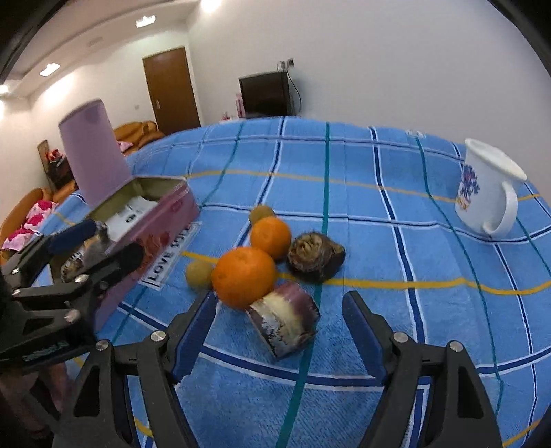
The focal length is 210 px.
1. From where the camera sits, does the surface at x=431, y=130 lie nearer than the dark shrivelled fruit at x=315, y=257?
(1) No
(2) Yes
(1) No
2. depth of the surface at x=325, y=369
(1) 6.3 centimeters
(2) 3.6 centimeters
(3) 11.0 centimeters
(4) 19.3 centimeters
(3) 11.0 centimeters
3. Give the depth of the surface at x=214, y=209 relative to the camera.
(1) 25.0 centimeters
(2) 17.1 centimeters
(1) 25.0 centimeters
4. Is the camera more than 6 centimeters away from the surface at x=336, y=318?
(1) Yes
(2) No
(1) Yes
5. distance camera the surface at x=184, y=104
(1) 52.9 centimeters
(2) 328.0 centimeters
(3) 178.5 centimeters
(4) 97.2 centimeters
(2) 328.0 centimeters
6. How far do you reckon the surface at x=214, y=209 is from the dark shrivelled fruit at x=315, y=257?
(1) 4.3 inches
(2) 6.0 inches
(2) 6.0 inches
